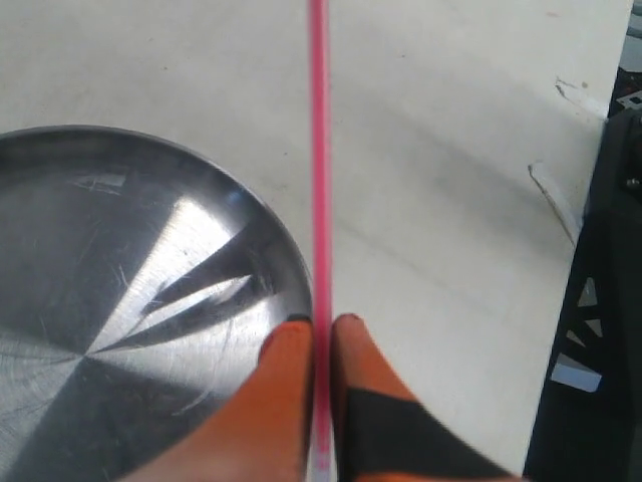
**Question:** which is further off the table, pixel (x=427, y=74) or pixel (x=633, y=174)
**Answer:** The one that's higher is pixel (x=633, y=174).

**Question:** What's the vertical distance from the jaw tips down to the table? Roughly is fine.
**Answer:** To bring its tips level with the table, the hand must descend 18 centimeters.

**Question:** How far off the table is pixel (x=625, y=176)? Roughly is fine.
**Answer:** Relative to the table, the height of pixel (x=625, y=176) is 3 centimeters.

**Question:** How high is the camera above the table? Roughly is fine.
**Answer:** The lens's height over the table is 30 centimeters.

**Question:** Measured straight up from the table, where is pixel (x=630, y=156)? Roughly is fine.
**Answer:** Measured up from the table, pixel (x=630, y=156) is at 3 centimeters.

